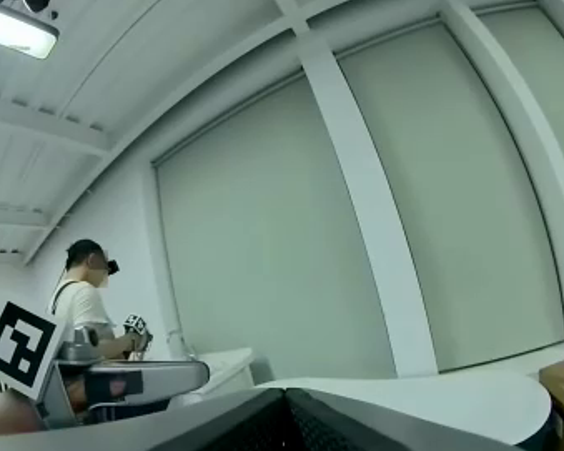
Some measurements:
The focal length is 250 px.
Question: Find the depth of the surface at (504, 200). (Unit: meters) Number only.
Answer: 1.119

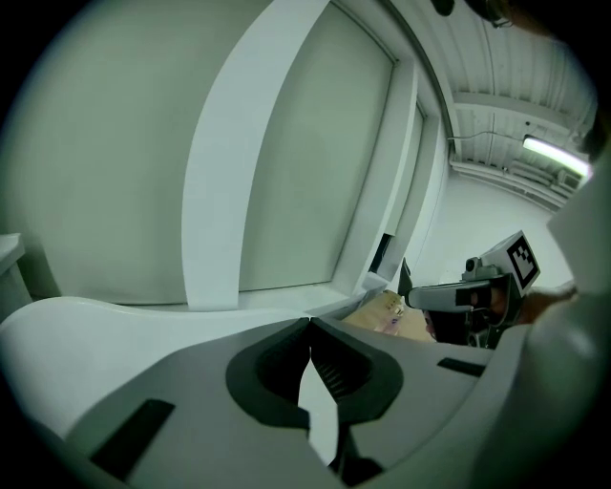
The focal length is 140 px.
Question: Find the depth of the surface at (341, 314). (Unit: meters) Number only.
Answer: 1.073

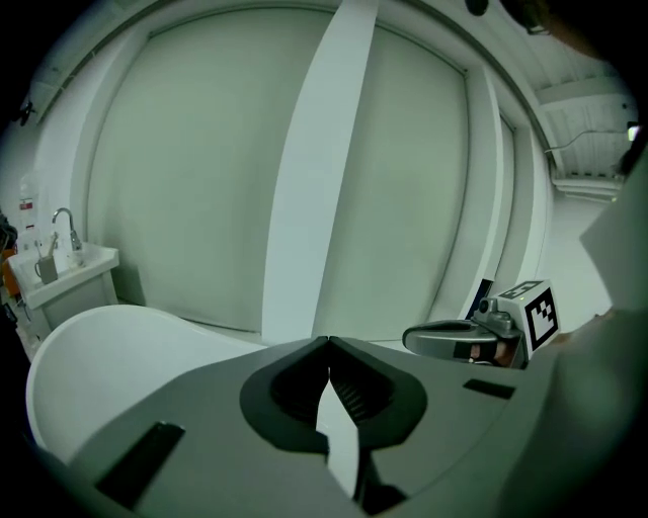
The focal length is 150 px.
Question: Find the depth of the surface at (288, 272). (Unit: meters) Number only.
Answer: 0.527

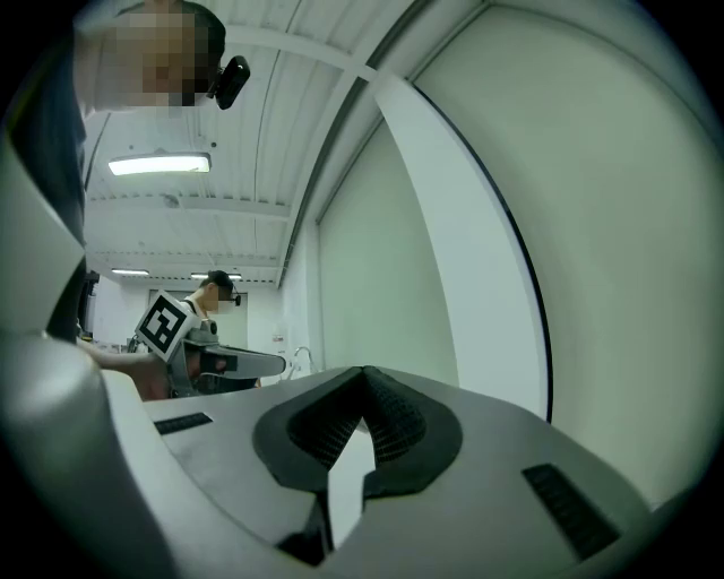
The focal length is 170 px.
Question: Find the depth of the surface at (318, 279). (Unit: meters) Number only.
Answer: 2.021

